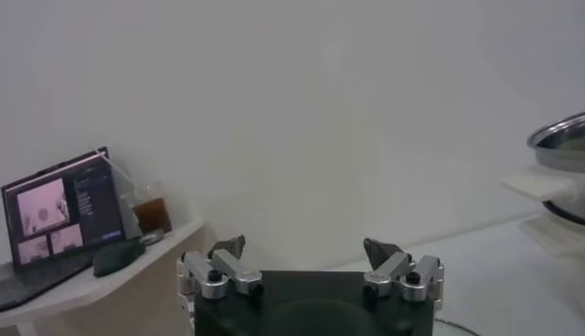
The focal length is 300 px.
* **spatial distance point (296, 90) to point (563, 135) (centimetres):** 46.8
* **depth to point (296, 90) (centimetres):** 67.4
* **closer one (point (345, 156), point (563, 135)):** point (563, 135)
